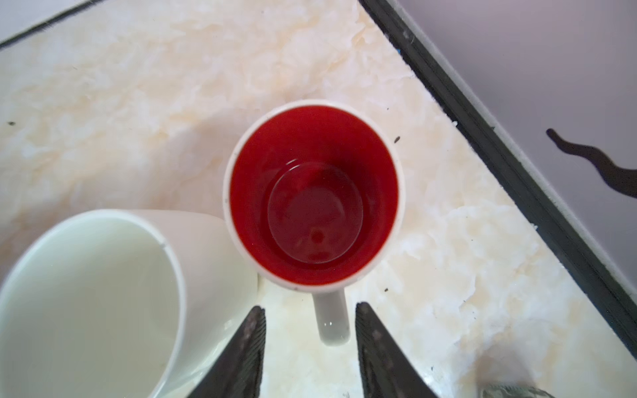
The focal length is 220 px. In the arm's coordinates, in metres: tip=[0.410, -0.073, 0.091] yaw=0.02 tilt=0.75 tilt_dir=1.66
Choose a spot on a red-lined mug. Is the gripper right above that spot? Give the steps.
Red-lined mug: at (312, 196)
Where the gripper would land: (313, 290)
Offset right in the picture ≈ 0.001 m
Offset up in the picture ≈ 0.064 m
Picture right, in the arm's axes = (cos(yaw), sin(yaw)) = (cos(0.02), sin(0.02)) = (1.000, 0.020)
Picture up, in the arm's axes = (-sin(yaw), cos(yaw)) = (-0.020, 1.000)
Move = offset right * picture right + offset up * picture up = 0.001 * (1.000, 0.020) + 0.064 * (-0.020, 1.000) = (0.000, 0.064) m
Target = tip + move = (0.410, -0.073) + (0.000, 0.064) = (0.410, -0.009) m
Length of the move = sqrt(0.000^2 + 0.064^2) = 0.064 m
Lined up (within 0.02 m)? 0.064 >= 0.02, so no
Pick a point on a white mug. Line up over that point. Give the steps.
White mug: at (103, 292)
Where the gripper would land: (313, 290)
Offset right in the picture ≈ -0.116 m
Offset up in the picture ≈ 0.005 m
Picture right, in the arm's axes = (cos(yaw), sin(yaw)) = (cos(0.02), sin(0.02)) = (1.000, 0.020)
Picture up, in the arm's axes = (-sin(yaw), cos(yaw)) = (-0.020, 1.000)
Move = offset right * picture right + offset up * picture up = -0.116 * (1.000, 0.020) + 0.005 * (-0.020, 1.000) = (-0.116, 0.003) m
Target = tip + move = (0.410, -0.073) + (-0.116, 0.003) = (0.294, -0.070) m
Length of the move = sqrt((-0.116)^2 + 0.003^2) = 0.116 m
Lined up before the move (within 0.02 m)? 0.116 >= 0.02, so no
